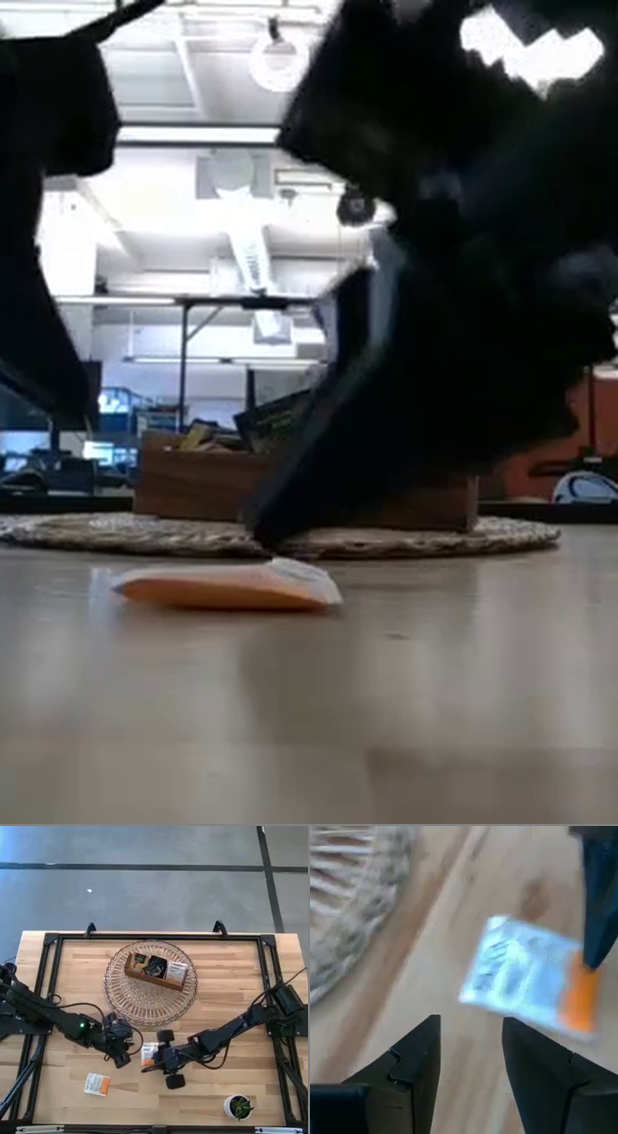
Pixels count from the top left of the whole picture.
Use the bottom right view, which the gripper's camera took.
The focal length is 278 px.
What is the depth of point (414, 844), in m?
0.199
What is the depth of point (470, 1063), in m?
0.160
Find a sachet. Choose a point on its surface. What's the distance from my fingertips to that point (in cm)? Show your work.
Where the fingertips would meet: at (478, 1031), depth ≈ 11.0 cm
Sachet: at (527, 979), depth ≈ 17.8 cm
Ahead = object depth − fingertip depth = 17.8 − 11.0 = 6.8 cm
Right of the fingertips ≈ 3.8 cm
Down from the fingertips ≈ -2.1 cm
Straight-line distance = √(ahead² + right² + down²) = √(6.8² + 3.8² + (-2.1)²) = 8.1 cm
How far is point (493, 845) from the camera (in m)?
0.207
